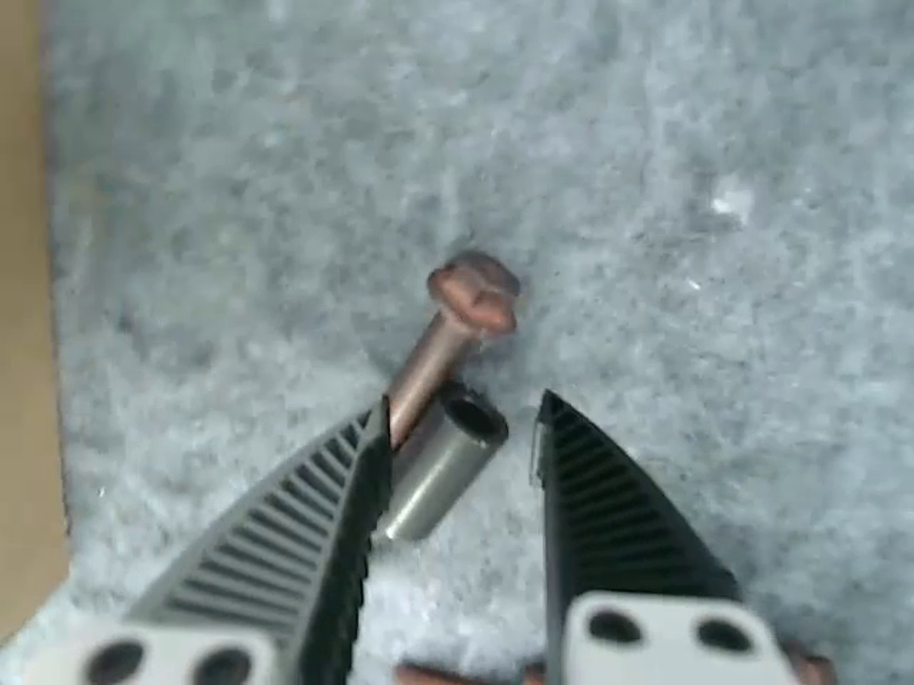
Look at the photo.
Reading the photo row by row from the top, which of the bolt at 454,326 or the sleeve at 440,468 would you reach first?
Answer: the bolt
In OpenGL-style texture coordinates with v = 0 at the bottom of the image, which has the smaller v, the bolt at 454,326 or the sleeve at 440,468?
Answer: the sleeve
